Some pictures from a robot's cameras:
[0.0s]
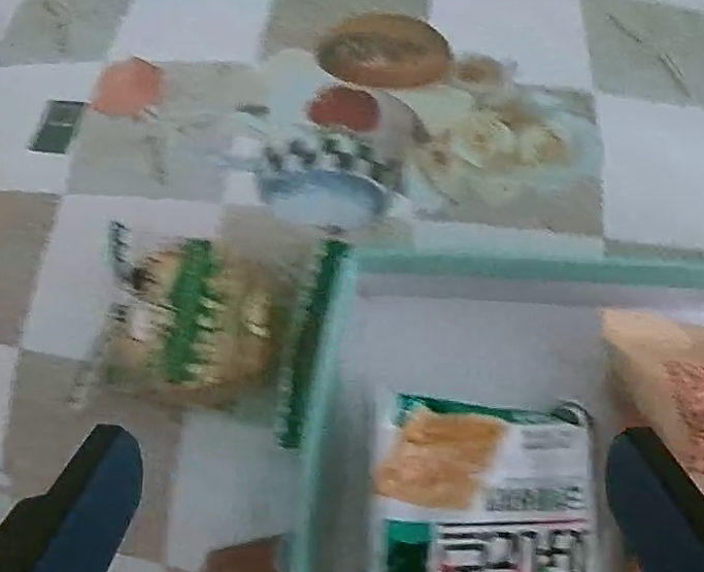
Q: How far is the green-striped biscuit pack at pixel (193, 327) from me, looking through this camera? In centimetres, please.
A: Looks like 17.7 centimeters.
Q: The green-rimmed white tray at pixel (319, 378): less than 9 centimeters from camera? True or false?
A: false
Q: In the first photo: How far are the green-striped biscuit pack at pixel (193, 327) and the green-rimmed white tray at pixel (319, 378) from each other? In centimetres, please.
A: I get 4.2 centimeters.
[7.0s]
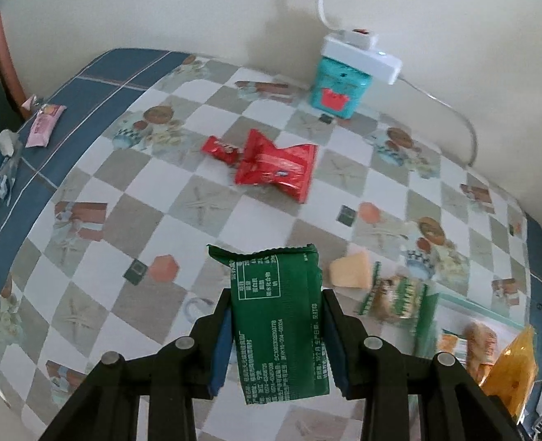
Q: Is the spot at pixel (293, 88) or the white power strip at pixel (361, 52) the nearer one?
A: The closer one is the white power strip at pixel (361, 52).
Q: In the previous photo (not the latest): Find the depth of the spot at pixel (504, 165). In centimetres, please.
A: Somewhere near 21.4 centimeters.
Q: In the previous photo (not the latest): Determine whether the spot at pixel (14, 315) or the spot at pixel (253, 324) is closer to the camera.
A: That's the spot at pixel (253, 324).
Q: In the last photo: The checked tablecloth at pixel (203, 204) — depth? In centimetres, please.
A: Depth: 27.0 centimeters.
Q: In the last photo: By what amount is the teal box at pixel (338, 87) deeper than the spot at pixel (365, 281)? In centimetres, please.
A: The teal box at pixel (338, 87) is 10.0 centimeters farther back.
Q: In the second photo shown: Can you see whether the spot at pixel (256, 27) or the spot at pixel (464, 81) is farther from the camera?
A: The spot at pixel (256, 27) is the farther one.
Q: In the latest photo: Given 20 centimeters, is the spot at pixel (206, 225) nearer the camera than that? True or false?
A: false
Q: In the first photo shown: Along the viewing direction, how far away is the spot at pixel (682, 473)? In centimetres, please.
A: Approximately 8.7 centimeters.
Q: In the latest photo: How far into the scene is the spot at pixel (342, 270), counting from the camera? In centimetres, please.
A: I'd estimate 23.0 centimeters.
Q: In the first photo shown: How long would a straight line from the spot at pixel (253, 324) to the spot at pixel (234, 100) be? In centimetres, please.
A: Just about 9.7 centimeters.
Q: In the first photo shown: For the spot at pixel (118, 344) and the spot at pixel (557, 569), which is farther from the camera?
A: Farther: the spot at pixel (118, 344)
